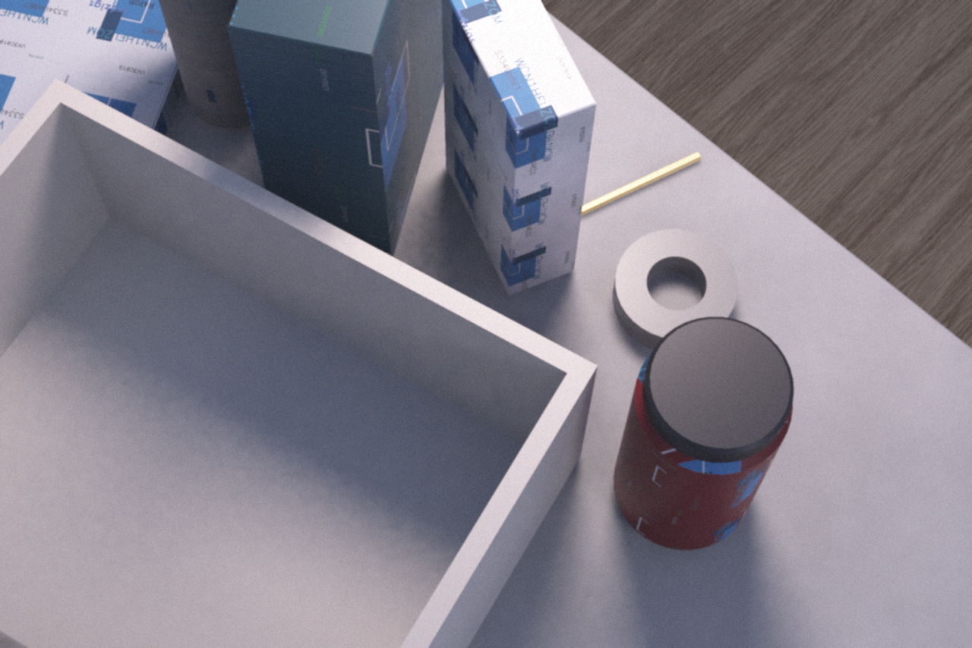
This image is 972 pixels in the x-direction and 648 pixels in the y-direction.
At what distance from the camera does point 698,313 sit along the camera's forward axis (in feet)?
2.768

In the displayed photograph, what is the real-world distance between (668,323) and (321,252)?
0.641ft

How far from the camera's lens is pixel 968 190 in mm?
1957

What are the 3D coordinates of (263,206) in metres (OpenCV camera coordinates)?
(-0.105, -0.055, 0.753)

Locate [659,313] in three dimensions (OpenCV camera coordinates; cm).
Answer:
(9.1, -0.5, 84.4)

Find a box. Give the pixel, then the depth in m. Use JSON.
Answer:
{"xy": [516, 135], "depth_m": 0.716}

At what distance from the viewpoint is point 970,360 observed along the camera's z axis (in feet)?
2.805

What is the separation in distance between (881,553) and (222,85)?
42.3 centimetres

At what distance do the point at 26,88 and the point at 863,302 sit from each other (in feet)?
1.561

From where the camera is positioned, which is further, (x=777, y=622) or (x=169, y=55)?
(x=169, y=55)

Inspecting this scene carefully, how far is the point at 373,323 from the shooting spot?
80.0 cm

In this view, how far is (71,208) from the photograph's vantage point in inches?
32.99

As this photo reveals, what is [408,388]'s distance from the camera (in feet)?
2.763

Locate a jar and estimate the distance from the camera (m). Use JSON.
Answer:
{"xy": [702, 432], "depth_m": 0.686}

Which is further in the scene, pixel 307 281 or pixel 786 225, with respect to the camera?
pixel 786 225

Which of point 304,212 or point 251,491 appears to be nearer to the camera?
point 304,212

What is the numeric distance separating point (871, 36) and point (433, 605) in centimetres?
154.5

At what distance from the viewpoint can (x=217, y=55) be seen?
84.0 cm

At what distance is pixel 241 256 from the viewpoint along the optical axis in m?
0.822
